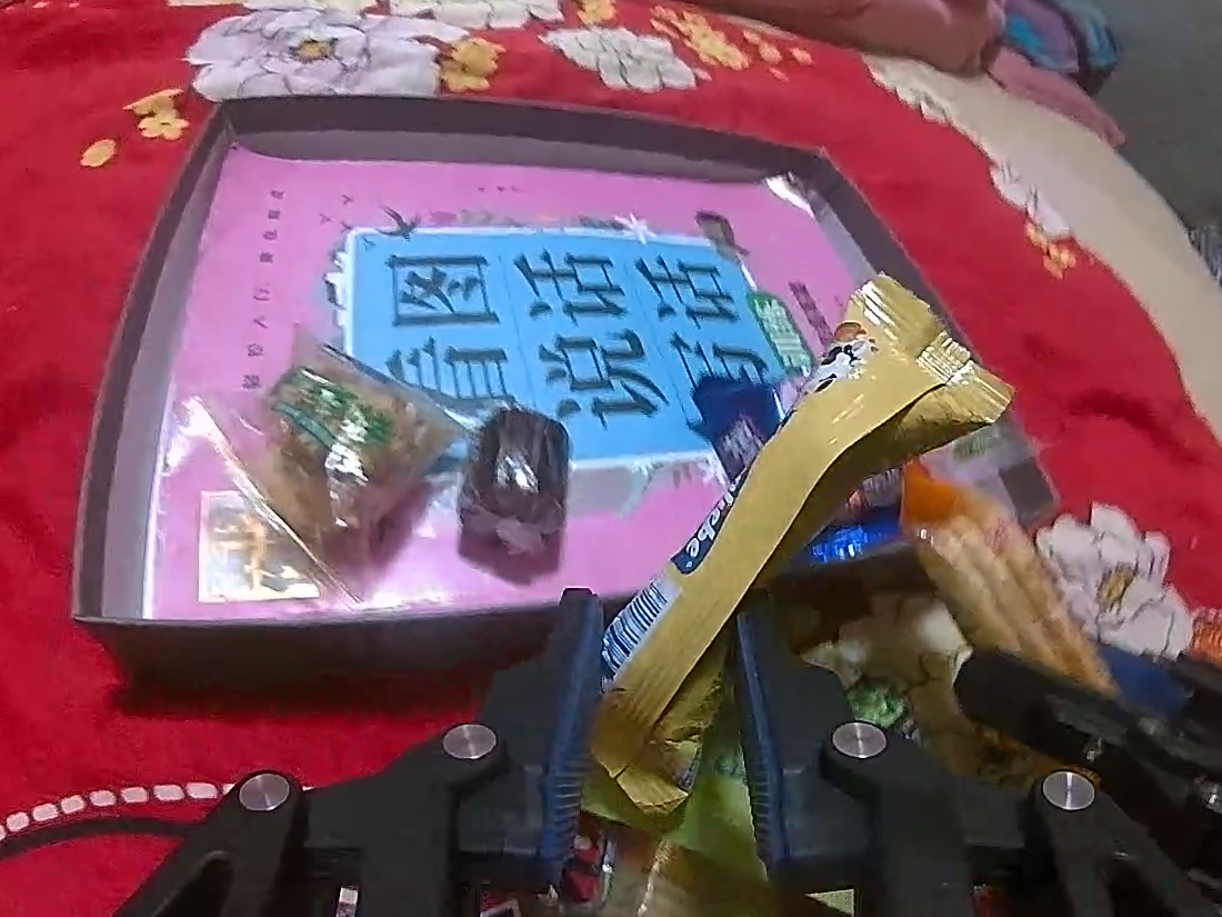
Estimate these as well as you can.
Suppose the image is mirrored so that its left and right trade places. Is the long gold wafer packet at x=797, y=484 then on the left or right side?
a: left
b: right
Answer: a
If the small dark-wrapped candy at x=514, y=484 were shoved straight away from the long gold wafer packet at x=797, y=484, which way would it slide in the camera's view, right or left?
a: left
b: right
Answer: a
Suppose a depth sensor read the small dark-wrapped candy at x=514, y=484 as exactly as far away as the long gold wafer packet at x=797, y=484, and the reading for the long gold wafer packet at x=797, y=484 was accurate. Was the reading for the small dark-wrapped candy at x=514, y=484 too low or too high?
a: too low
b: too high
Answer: a
